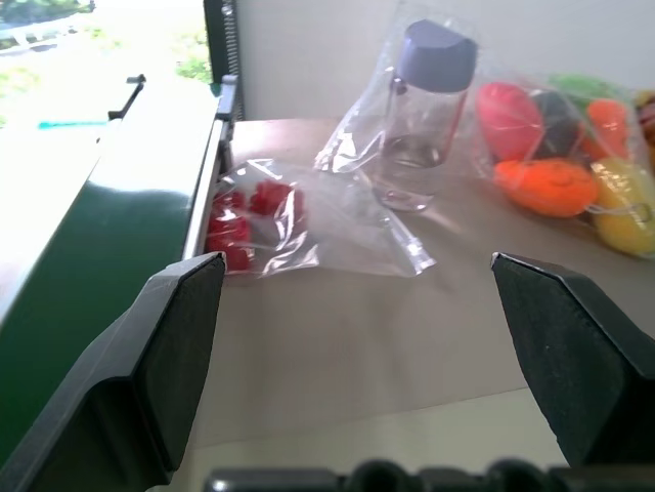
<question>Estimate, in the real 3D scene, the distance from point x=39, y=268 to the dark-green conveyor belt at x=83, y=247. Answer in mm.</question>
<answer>The distance is about 24 mm.</answer>
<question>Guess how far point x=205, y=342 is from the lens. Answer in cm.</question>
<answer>About 8.7 cm.</answer>
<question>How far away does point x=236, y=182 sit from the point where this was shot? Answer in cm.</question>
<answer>Depth: 35.0 cm.</answer>
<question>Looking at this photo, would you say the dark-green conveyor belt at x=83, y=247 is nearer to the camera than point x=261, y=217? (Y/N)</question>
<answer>Y.</answer>
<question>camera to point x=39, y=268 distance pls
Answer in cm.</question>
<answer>It's 21.4 cm away.</answer>
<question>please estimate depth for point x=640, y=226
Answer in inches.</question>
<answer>13.5 in.</answer>
